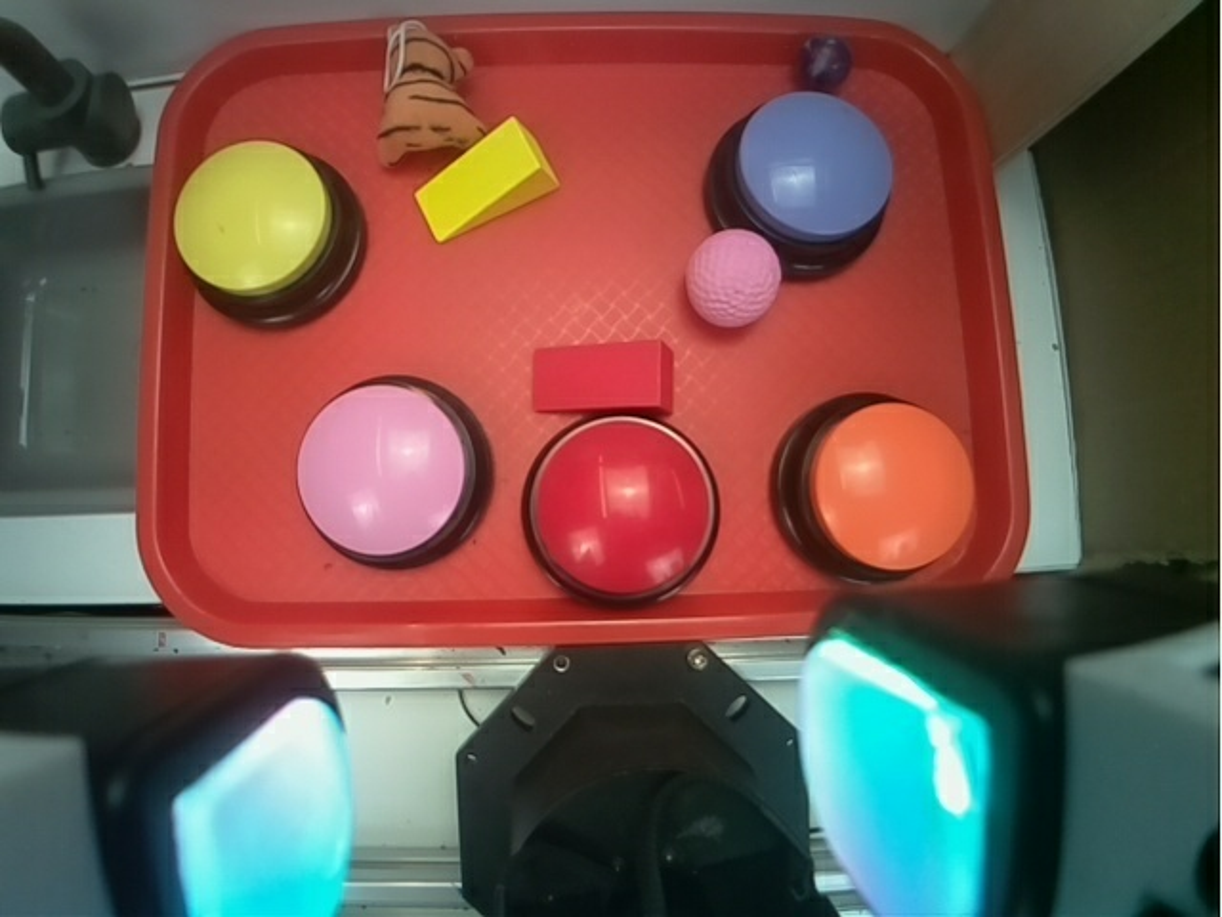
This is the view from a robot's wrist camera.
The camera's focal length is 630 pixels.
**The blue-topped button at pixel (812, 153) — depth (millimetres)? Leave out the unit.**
271

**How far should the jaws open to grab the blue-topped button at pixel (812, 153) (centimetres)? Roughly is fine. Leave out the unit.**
7

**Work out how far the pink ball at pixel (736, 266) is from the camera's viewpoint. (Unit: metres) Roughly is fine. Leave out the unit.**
0.27

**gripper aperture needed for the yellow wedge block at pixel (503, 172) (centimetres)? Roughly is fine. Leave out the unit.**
3

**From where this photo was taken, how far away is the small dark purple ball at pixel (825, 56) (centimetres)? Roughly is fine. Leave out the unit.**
29

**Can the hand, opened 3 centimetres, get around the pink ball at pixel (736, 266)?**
No.

